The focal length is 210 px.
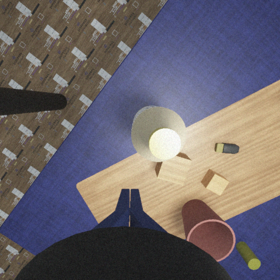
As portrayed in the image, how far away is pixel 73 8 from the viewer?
1.075 m

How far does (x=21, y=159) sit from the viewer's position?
47.87 inches

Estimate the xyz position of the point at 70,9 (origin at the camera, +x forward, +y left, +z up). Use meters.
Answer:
(1.076, 0.365, 0.685)

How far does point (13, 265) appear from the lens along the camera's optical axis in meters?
1.343

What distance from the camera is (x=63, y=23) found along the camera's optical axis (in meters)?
1.087

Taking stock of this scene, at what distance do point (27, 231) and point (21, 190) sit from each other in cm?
98.8

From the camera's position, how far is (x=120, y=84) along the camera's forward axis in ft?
1.183

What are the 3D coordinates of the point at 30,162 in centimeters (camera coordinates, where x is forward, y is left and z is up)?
(122.0, 65.5, -13.4)

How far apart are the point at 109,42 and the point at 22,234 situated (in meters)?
1.002

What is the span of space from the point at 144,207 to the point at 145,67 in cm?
25.9

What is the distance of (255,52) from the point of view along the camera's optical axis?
1.165 ft

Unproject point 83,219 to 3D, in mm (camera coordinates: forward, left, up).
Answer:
(405, 112, -157)

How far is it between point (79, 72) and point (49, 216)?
911mm

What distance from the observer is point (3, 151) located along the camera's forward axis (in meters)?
1.206

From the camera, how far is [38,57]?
3.659 ft

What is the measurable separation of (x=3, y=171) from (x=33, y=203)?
1034 millimetres

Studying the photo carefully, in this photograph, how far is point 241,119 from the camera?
0.375 m
